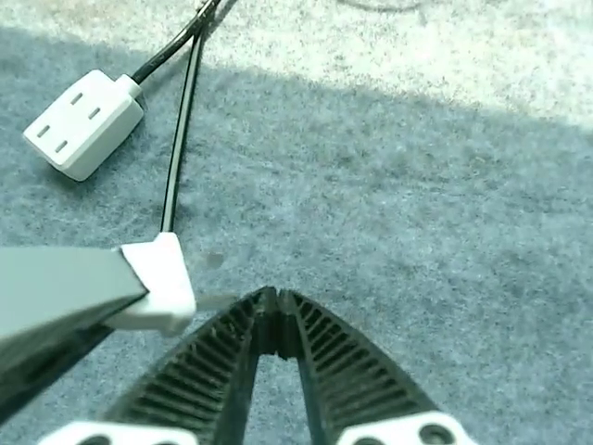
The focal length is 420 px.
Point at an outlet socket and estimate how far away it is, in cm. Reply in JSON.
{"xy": [83, 120], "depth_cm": 19.8}
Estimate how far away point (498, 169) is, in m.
0.209
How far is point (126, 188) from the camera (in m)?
0.211
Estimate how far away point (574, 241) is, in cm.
19.9
